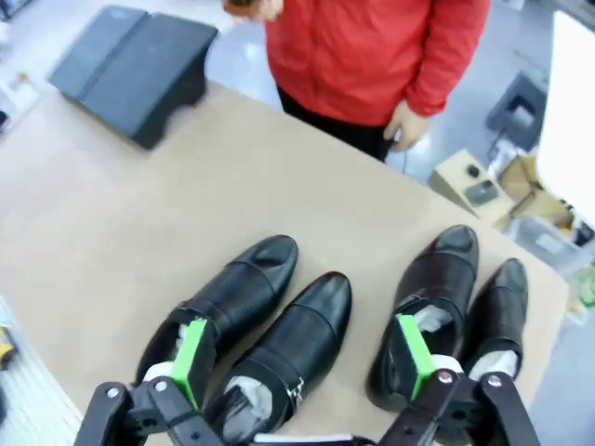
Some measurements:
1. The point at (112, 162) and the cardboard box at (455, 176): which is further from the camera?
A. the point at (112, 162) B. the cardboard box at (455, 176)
B.
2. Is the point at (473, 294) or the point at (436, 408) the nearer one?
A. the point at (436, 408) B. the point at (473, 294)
A.
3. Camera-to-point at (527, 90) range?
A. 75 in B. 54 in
B.
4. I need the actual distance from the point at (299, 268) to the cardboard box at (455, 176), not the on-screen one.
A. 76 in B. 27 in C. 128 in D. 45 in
D.
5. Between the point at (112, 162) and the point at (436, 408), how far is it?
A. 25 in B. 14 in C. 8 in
A.
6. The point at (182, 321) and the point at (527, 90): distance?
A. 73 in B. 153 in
A.
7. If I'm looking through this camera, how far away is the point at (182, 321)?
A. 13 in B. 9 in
A.
